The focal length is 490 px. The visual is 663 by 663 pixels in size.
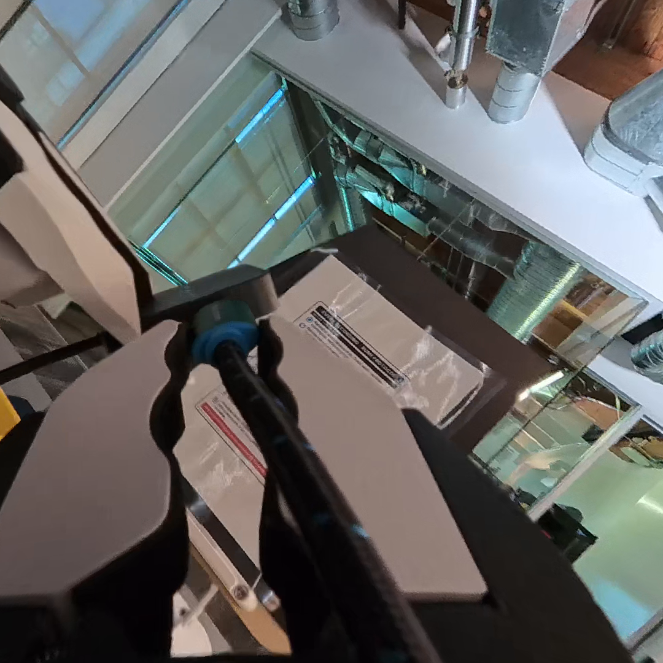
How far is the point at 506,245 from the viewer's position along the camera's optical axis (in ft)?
15.039

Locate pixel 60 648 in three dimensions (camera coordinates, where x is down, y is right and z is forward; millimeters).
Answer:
(41, -35, 56)

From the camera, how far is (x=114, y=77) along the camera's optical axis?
3153 mm

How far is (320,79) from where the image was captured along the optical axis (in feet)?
10.939

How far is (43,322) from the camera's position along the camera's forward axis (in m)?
3.204

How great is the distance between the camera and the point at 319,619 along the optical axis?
0.068 meters

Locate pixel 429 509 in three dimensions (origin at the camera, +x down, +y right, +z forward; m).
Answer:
(0.027, 0.013, 0.078)

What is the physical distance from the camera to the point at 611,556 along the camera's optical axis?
14.398ft

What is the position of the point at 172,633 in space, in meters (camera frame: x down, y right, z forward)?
(0.319, -0.170, 0.485)

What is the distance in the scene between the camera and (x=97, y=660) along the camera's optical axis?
4.8 centimetres

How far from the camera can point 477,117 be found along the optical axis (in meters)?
3.122

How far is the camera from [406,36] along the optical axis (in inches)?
130.97
